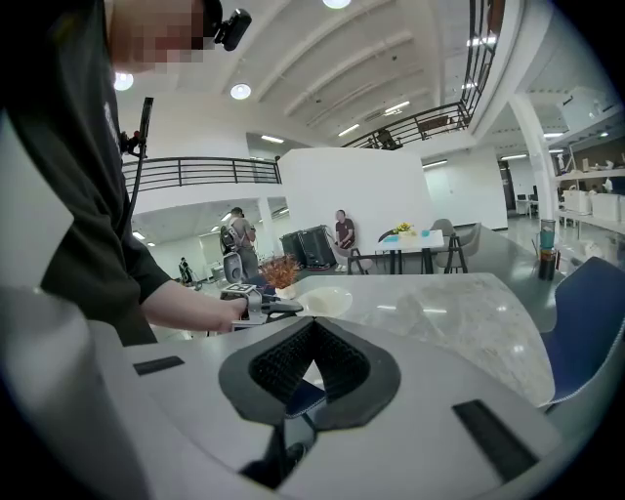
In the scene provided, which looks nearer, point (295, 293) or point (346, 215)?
point (295, 293)

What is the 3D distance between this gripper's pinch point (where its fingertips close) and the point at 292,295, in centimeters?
73.9

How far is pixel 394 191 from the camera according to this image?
2.761 metres

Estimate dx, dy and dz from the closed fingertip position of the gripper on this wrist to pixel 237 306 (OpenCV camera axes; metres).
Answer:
(-0.145, 0.070, 0.155)

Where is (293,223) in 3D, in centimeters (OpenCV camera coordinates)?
(-68.2, -69.7, 482.5)

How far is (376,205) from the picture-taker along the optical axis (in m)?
3.053

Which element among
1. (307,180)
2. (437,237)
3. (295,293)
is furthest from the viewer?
(307,180)

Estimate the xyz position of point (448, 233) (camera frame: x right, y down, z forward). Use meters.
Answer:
(1.885, -0.143, 1.643)

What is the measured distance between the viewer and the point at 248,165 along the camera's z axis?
414.9 centimetres

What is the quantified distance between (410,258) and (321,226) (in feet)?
7.443

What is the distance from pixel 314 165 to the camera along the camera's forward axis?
12.390ft

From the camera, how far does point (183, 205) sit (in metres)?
2.754

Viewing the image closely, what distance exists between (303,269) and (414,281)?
3577 millimetres

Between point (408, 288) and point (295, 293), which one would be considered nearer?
point (408, 288)

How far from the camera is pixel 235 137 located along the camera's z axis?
376.0 cm

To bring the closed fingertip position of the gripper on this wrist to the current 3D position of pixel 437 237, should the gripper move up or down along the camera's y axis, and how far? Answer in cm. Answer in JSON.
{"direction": "up", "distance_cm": 11.5}

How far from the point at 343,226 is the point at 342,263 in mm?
1576

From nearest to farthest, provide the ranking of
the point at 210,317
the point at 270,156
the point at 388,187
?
1. the point at 210,317
2. the point at 388,187
3. the point at 270,156

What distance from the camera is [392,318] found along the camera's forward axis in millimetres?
446

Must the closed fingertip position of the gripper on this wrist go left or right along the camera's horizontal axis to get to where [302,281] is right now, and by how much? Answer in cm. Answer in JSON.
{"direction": "left", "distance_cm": 7.8}

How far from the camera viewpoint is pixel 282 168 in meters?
4.569

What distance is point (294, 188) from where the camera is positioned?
14.598 ft

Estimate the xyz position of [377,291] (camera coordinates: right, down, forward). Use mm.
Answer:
(303, 227, 657)

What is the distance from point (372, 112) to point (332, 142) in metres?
2.725

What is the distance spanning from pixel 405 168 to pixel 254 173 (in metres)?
4.291

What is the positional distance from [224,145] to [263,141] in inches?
95.24

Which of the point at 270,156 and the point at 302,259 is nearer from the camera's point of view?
the point at 302,259
